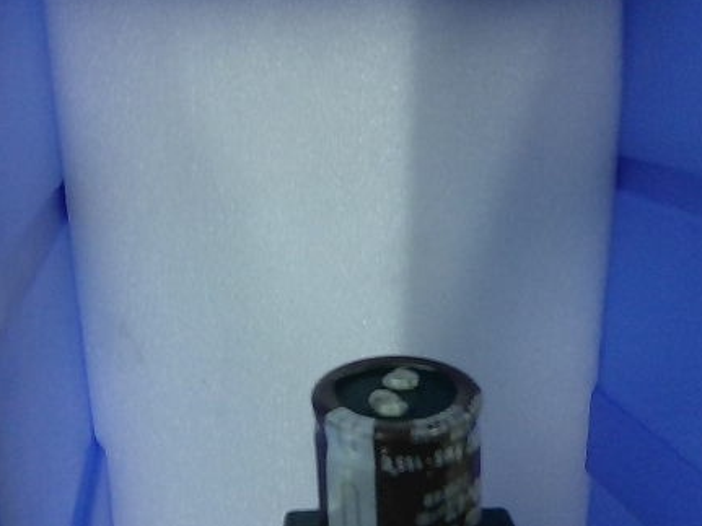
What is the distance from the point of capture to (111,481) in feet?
0.811

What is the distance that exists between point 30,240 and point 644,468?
0.199 m

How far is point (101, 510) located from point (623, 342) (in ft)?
0.587

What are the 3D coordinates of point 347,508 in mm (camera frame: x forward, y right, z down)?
(130, -1, 43)

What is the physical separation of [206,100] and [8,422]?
0.116m

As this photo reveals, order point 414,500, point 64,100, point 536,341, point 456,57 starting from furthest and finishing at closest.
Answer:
point 536,341 → point 456,57 → point 64,100 → point 414,500

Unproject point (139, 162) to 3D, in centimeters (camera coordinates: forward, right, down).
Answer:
(22.6, -6.4, -3.0)

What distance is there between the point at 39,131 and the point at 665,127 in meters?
0.180

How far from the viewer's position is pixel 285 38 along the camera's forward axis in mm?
227

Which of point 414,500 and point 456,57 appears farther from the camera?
point 456,57

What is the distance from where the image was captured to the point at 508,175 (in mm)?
253

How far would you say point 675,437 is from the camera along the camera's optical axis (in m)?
0.233

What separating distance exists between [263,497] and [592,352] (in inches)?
5.12

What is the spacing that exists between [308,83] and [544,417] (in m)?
0.150

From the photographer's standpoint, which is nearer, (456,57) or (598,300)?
(456,57)

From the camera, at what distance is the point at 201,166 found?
23.0 cm

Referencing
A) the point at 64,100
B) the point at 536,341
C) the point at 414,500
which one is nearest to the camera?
the point at 414,500

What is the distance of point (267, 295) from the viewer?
24.4cm

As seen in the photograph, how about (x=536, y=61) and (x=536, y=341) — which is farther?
(x=536, y=341)

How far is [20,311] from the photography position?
162 millimetres

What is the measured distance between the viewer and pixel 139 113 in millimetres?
223

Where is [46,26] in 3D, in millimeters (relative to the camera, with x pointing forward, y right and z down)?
(208, -84, -65)

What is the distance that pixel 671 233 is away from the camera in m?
0.231
